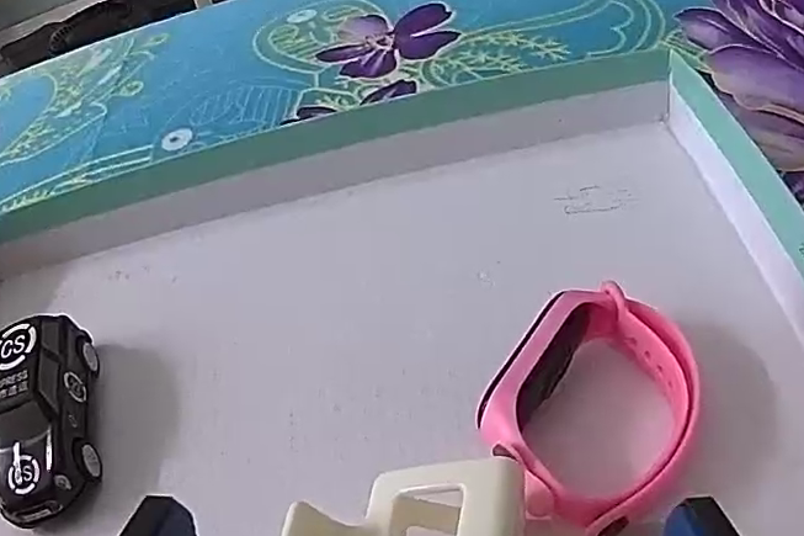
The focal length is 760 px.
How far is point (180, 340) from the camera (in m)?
0.242
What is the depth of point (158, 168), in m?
0.266
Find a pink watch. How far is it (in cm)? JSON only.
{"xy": [581, 316], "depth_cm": 19.3}
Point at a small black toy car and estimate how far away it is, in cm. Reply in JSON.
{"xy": [41, 399], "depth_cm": 20.0}
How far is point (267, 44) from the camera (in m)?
0.363
